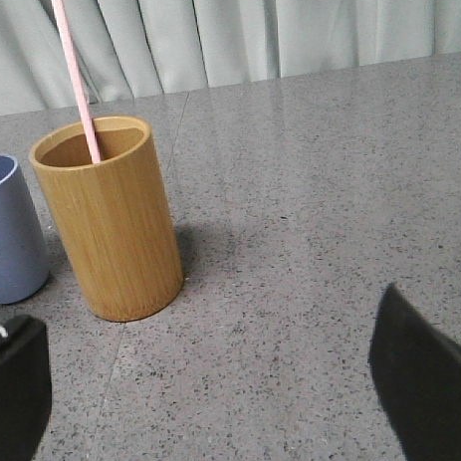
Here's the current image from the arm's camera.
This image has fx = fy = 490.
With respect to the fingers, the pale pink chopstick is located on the left.
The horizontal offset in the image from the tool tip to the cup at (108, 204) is 0.06 m left.
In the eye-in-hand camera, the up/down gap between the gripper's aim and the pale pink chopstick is 0.09 m up.
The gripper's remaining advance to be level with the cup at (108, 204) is 0.19 m.
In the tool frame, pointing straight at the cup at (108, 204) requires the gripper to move down.
